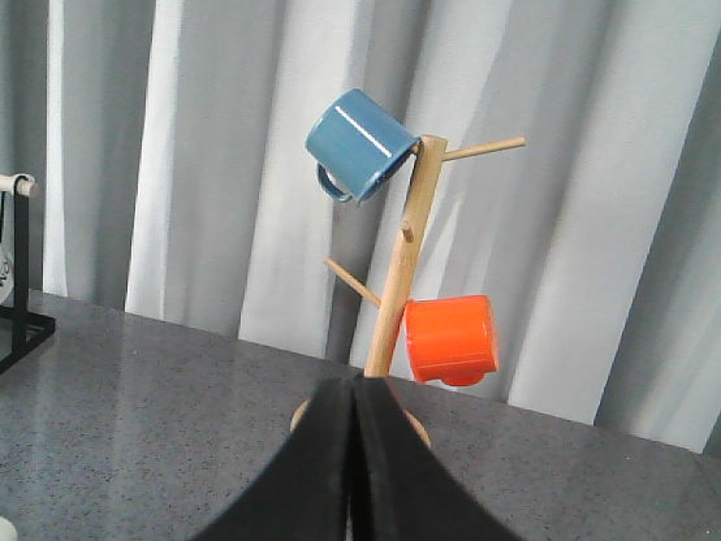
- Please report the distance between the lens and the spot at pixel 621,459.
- Approximately 65.8 cm.
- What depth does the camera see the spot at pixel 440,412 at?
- About 66.5 cm from the camera.
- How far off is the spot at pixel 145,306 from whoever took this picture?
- Somewhere near 73.0 cm.
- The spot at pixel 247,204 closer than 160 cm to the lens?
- yes
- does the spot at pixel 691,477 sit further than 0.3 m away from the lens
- yes
